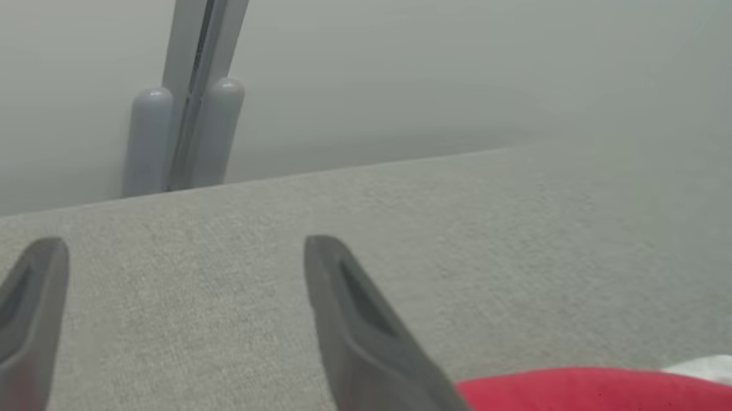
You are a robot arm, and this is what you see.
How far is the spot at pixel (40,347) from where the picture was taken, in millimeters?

about 76 millimeters

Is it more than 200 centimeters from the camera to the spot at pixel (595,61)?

no

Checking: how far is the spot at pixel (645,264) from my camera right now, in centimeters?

about 36.7 centimeters

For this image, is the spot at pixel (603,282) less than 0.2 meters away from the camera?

no

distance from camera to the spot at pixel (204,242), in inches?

about 10.7 inches

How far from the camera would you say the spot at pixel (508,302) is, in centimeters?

about 30.3 centimeters

